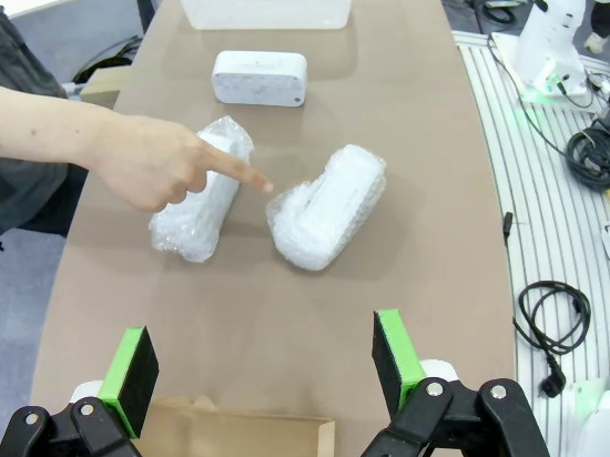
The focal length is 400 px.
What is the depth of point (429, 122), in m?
0.561
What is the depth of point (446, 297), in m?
0.442
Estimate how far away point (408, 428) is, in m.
0.078
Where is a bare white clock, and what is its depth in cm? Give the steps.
Location: (257, 77)
Opposite edges: (212, 76), (306, 80)
Span in pixels = √((306 − 212)² + (80 − 76)²) = 94 px
Actual span ≈ 13.5 cm
Distance = focal length × actual span / span in pixels = 400 × 13.5 / 94 = 57.4 cm
